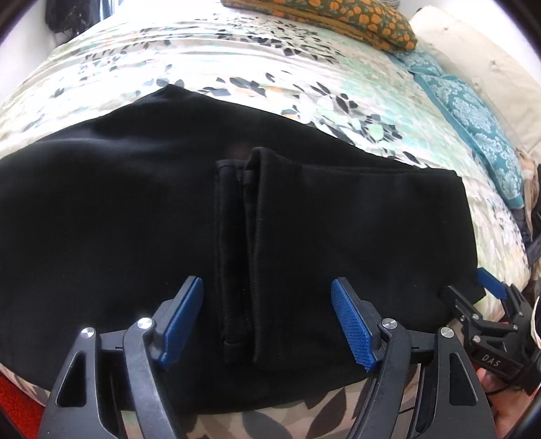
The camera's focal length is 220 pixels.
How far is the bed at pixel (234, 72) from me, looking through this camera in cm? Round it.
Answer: 26
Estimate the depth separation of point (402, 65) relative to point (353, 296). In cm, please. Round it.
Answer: 58
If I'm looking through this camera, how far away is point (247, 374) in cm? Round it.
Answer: 10
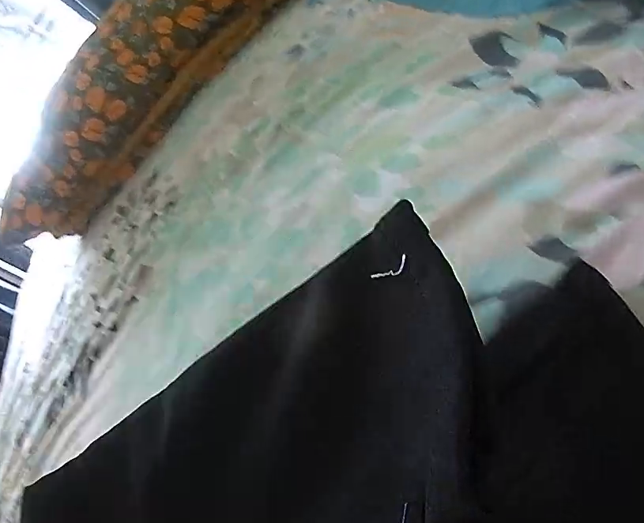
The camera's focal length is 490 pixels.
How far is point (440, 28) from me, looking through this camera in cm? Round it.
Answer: 40
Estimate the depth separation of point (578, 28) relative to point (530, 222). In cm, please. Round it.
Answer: 6
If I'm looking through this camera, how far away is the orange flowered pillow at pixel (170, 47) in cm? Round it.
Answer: 86
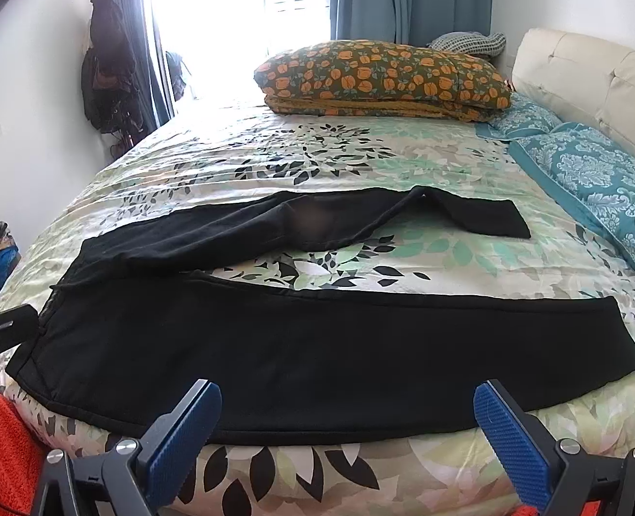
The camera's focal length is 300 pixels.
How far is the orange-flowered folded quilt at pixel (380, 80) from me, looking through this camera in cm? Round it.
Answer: 91
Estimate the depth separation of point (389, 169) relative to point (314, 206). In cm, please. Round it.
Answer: 15
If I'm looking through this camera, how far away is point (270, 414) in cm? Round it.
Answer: 24
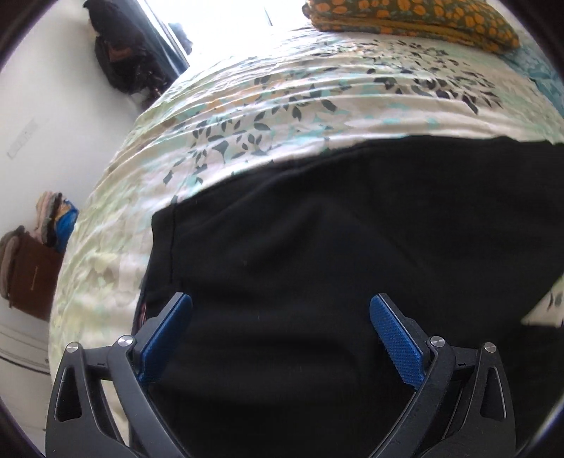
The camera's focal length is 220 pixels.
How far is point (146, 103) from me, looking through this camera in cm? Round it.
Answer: 174
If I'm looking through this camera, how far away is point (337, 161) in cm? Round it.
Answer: 18
